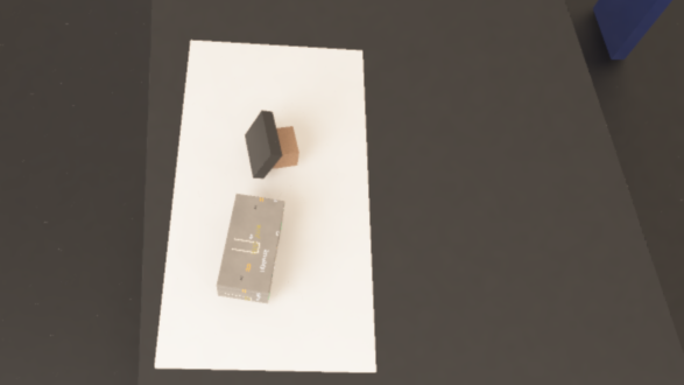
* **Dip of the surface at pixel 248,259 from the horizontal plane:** 0 deg
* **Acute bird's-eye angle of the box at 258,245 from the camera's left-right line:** 84 deg
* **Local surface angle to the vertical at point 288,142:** 90 deg
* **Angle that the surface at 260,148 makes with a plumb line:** 24 deg
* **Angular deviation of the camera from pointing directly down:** 29 deg
